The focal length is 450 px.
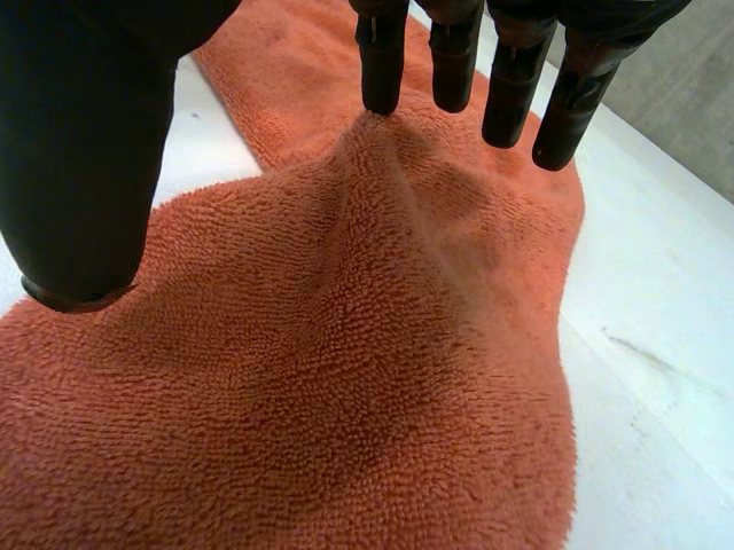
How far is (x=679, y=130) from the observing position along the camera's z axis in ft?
2.09

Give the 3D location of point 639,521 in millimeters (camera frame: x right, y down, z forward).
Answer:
(108, 98, 175)

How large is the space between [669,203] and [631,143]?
15.7 centimetres

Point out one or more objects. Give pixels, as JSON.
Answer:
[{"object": "orange towel", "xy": [320, 377]}]

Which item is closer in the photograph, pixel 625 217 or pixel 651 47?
pixel 625 217

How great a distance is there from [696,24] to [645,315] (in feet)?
1.80

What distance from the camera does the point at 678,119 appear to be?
0.64 meters

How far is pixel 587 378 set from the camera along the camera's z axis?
0.22m

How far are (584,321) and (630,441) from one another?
2.76 inches

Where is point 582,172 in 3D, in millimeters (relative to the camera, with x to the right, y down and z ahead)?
(203, -92, 417)

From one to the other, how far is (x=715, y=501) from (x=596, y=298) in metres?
0.12

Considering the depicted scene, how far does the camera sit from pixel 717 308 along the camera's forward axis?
33.3cm

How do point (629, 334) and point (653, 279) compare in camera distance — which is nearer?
point (629, 334)

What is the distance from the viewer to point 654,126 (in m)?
0.66

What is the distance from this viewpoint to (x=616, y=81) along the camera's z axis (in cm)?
68.2

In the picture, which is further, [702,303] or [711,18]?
[711,18]

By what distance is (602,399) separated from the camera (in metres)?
0.21

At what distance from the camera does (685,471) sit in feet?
0.67
